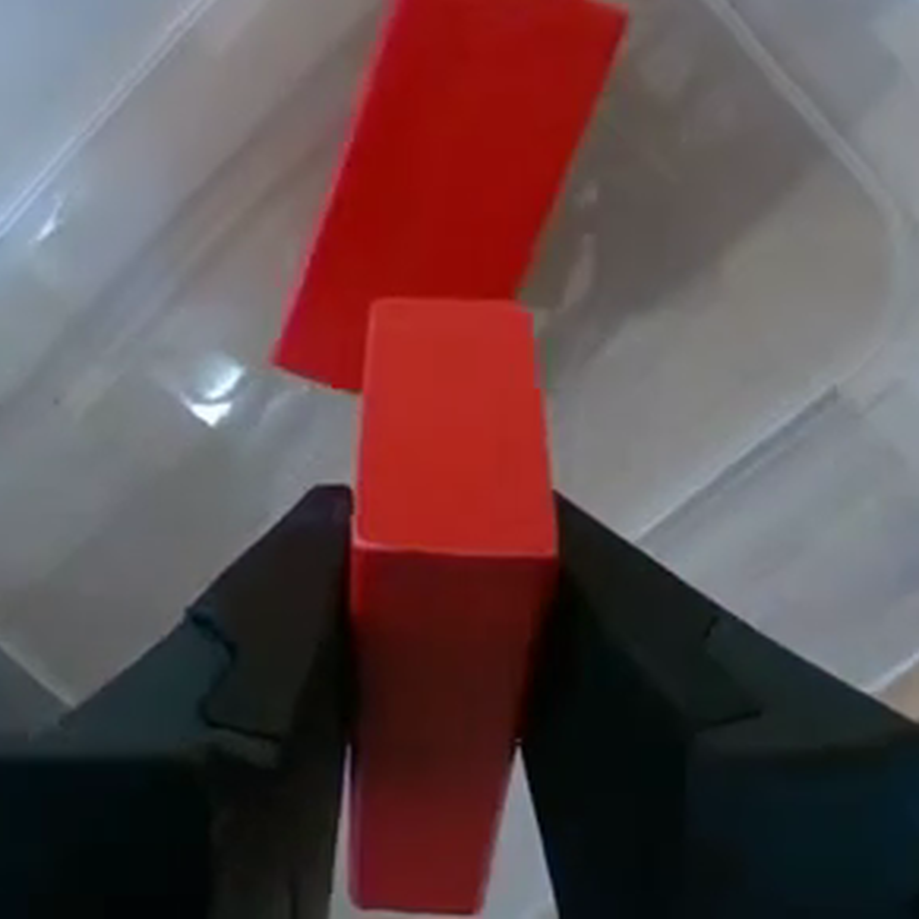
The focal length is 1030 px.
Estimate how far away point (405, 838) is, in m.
0.098
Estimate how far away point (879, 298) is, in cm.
16.7
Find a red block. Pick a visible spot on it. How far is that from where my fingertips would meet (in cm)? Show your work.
Where the fingertips would meet: at (433, 539), depth: about 11.0 cm
Red block: at (497, 48), depth: about 13.7 cm
Forward = object depth - fingertip depth = 13.7 - 11.0 = 2.7 cm
Right of the fingertips: about 1.1 cm
Down from the fingertips: about -6.1 cm
Straight-line distance = sqrt(forward^2 + right^2 + down^2) = sqrt(2.7^2 + 1.1^2 + (-6.1)^2) = 6.8 cm
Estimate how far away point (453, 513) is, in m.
0.081
